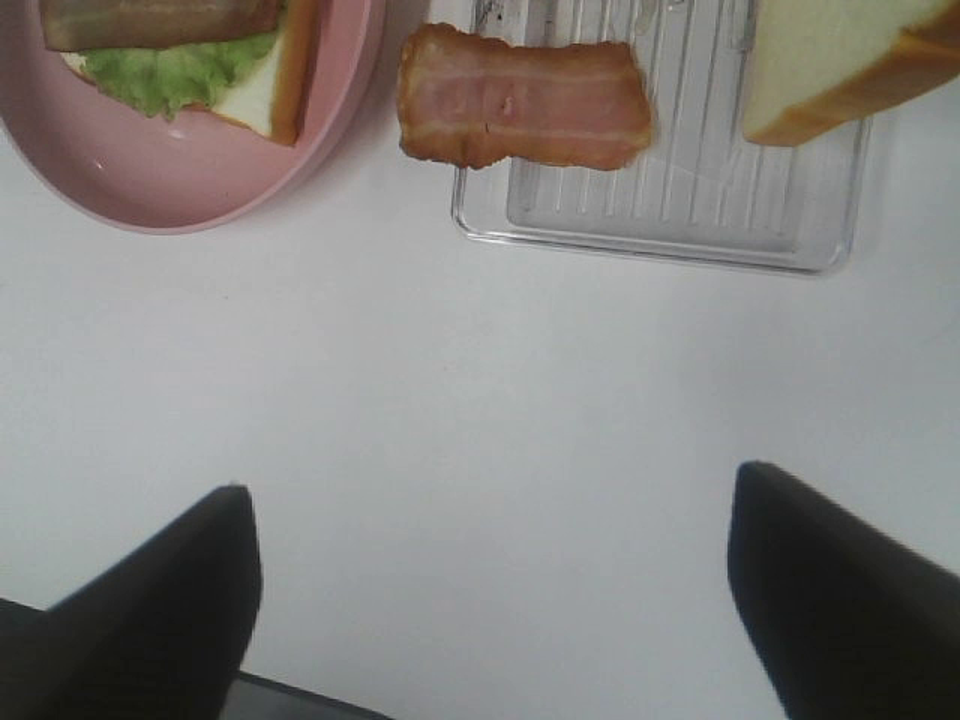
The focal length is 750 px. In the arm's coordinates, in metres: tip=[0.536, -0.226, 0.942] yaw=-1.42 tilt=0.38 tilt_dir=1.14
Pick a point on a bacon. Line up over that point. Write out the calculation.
Bacon: at (525, 102)
Going straight down, the gripper lands at: (621, 336)
Gap right in the picture ~ -0.036 m
Gap up in the picture ~ 0.089 m
Picture right, in the arm's axes = (cos(yaw), sin(yaw)) = (cos(-1.42), sin(-1.42)) = (0.150, -0.989)
Picture up, in the arm's axes = (-sin(yaw), cos(yaw)) = (0.989, 0.150)
Move = gap right * picture right + gap up * picture up = -0.036 * (0.150, -0.989) + 0.089 * (0.989, 0.150) = (0.083, 0.049) m
Target = tip + move = (0.536, -0.226) + (0.083, 0.049) = (0.619, -0.177) m
Length of the move = sqrt(0.083**2 + 0.049**2) = 0.096 m
Lined up before the move (within 0.02 m)? 0.096 >= 0.02, so no
